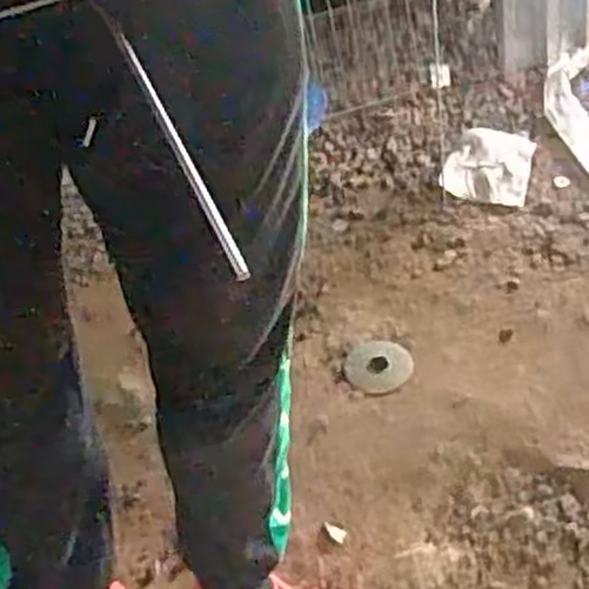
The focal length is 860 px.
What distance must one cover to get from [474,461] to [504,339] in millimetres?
211

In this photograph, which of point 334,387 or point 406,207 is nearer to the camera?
point 334,387

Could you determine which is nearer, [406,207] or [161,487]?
[161,487]

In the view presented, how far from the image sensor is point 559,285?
1.309m

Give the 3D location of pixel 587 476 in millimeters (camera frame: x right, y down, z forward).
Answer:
(372, 231, 1080)

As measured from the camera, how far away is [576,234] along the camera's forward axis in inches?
54.11

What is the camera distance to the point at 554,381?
1179 millimetres

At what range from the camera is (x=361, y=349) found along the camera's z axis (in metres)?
1.271

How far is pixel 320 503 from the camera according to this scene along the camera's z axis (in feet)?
3.617

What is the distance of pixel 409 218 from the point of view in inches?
57.20

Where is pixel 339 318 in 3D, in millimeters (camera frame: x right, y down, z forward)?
(69, 36, 1323)

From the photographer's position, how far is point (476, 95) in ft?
5.437

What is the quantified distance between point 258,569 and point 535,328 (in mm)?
568

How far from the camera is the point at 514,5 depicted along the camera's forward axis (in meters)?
1.595

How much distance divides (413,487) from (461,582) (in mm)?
131

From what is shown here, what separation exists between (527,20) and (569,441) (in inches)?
35.30

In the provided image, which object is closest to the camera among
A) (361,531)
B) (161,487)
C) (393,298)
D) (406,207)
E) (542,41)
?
(361,531)

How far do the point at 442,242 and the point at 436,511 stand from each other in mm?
489

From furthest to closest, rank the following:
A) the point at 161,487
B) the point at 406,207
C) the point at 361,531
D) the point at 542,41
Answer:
1. the point at 542,41
2. the point at 406,207
3. the point at 161,487
4. the point at 361,531

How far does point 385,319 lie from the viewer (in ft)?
4.274

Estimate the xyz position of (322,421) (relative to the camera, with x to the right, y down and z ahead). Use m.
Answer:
(0.039, 0.172, 1.176)

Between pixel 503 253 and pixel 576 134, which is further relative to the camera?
pixel 576 134

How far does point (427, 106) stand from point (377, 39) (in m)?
0.207
